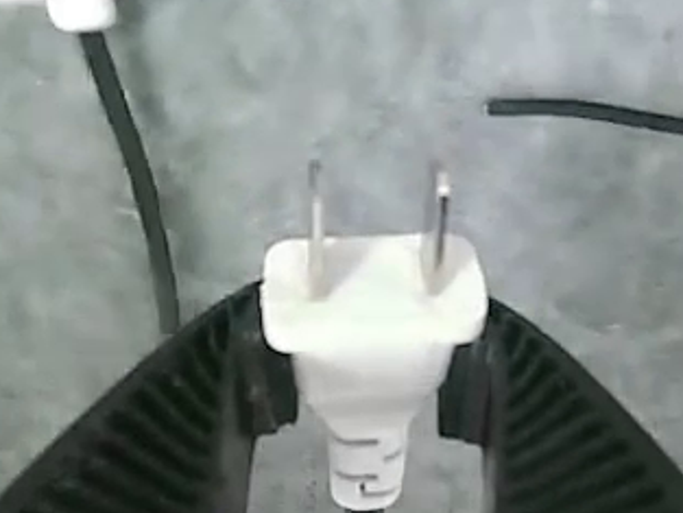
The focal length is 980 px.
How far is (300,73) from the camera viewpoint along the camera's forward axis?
20.0 centimetres

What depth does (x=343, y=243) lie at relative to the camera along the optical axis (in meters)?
0.126

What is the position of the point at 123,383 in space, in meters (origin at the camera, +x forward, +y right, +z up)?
(0.109, -0.023, -0.013)

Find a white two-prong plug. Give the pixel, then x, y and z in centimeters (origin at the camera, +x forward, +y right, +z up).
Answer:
(372, 287), at (12.2, 0.4, -0.4)

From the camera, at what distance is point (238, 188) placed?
216 mm

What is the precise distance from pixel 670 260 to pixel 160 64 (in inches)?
4.71

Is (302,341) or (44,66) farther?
(44,66)

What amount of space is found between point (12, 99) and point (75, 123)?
0.013 meters

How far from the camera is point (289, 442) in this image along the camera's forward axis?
25.3 centimetres

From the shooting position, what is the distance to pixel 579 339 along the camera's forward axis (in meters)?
0.231

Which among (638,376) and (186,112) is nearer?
(186,112)

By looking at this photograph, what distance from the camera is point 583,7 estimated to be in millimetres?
188

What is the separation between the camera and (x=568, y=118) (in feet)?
0.660

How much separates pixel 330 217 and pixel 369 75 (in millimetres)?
35

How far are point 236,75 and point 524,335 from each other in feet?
0.340

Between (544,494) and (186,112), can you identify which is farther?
(186,112)

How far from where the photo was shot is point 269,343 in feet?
0.395

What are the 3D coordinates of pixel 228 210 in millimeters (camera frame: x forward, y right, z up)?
(219, -25, 10)
